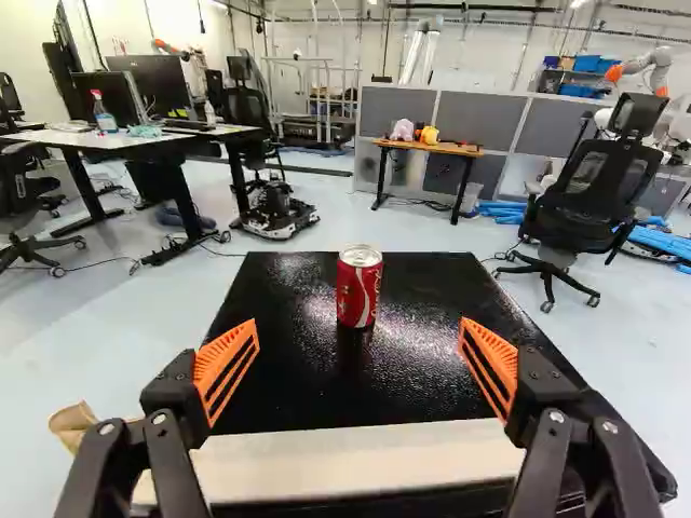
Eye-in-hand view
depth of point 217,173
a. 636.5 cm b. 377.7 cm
b.
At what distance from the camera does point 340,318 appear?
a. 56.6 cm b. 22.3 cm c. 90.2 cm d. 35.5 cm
d.
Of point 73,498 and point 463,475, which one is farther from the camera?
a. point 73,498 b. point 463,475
b.
